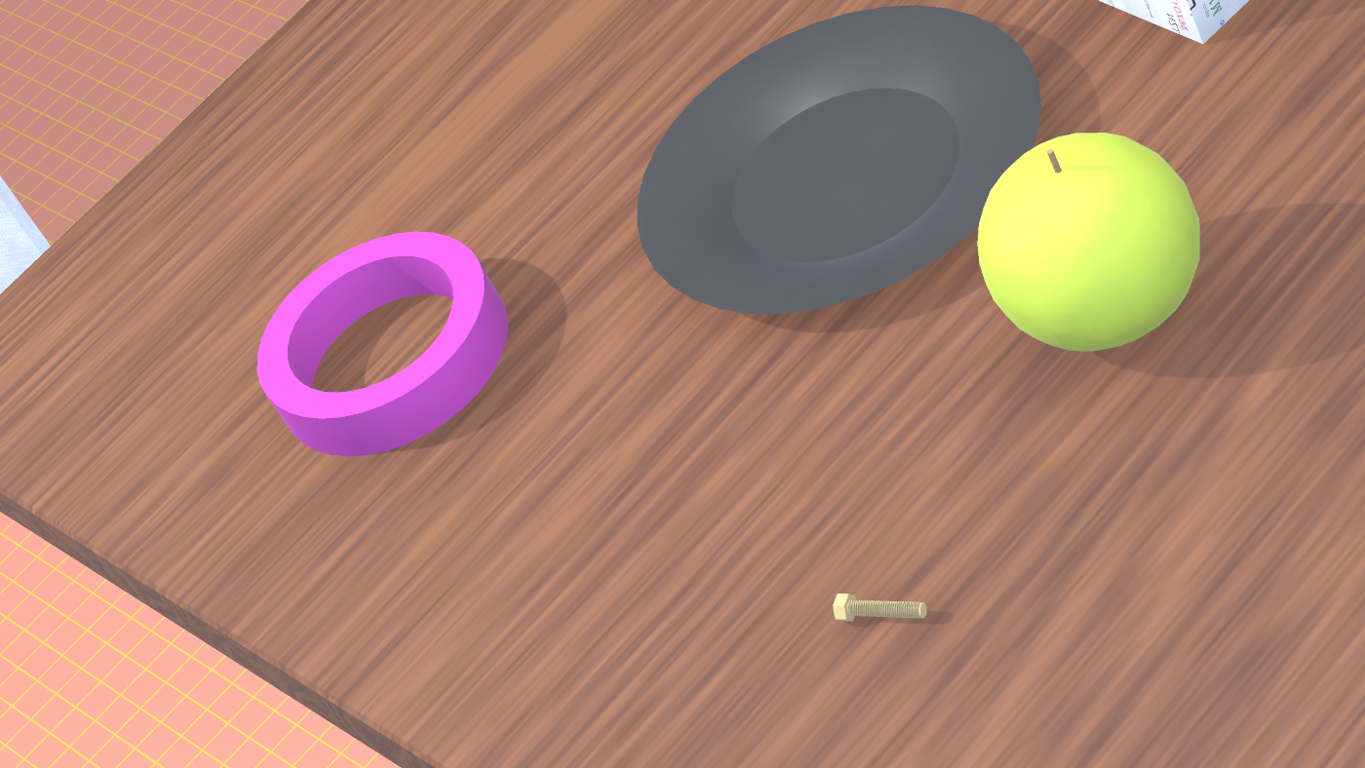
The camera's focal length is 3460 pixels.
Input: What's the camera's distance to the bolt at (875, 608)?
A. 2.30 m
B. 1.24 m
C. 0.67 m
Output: B
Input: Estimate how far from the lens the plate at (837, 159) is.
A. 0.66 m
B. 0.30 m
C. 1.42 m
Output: C
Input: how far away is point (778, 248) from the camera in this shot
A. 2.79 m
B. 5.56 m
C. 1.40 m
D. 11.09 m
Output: C
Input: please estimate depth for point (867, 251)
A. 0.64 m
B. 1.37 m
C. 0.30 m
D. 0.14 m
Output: B
